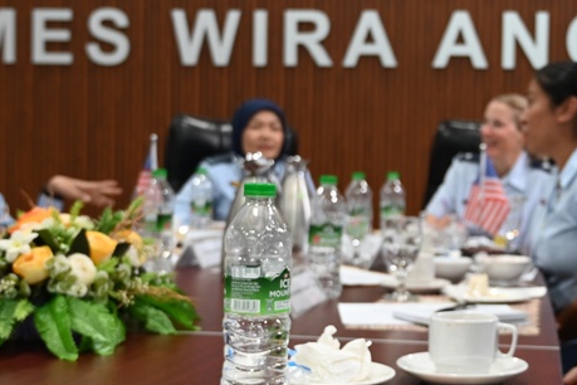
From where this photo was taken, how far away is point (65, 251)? 185 cm
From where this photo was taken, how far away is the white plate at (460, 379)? 167 cm
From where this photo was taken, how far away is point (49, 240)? 185 cm
